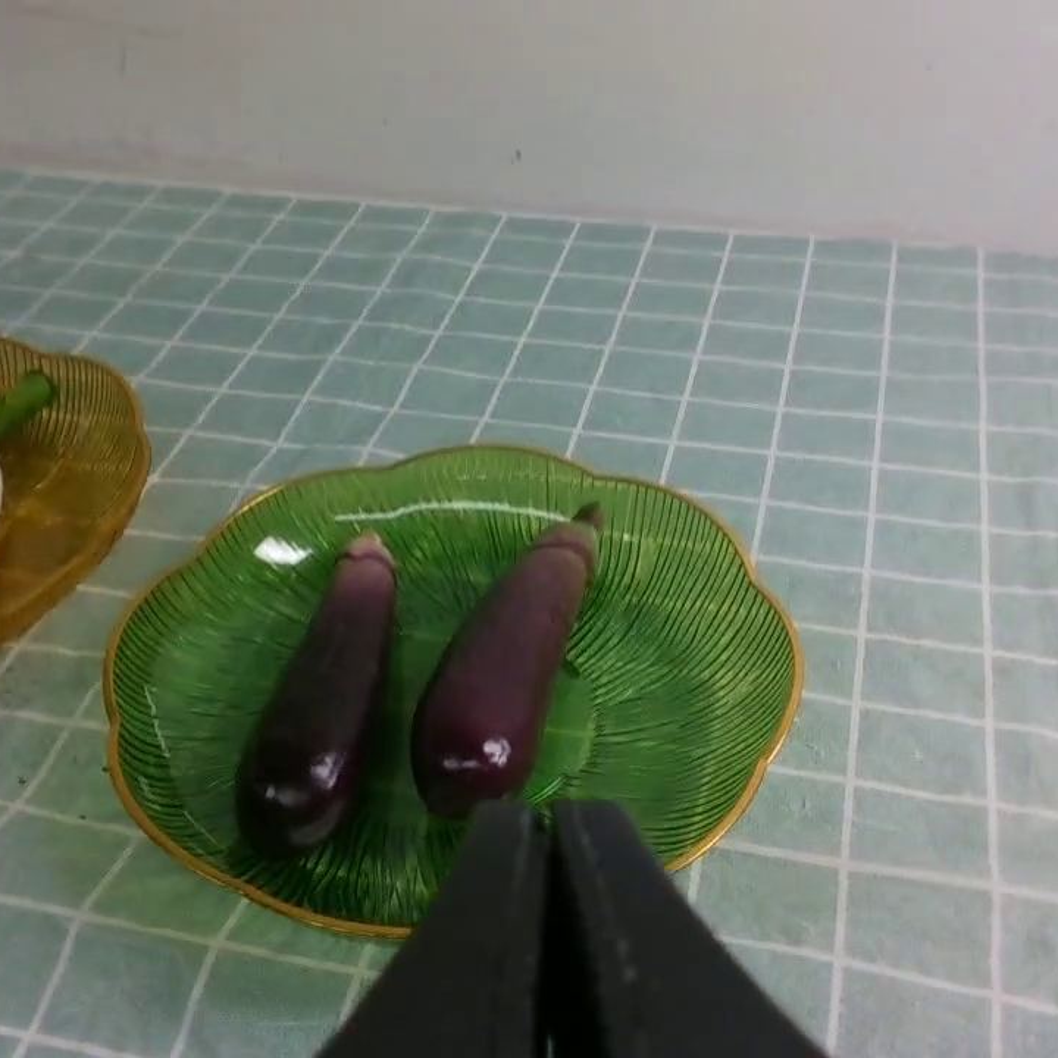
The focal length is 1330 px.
Which side should I shove the glossy purple-black eggplant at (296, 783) from, left or right, so it slides out of the frame across the closer side edge? -> right
Splitting the photo down the middle, which half would be wrong to throw away if the glossy purple-black eggplant is needed, right or left? -> left
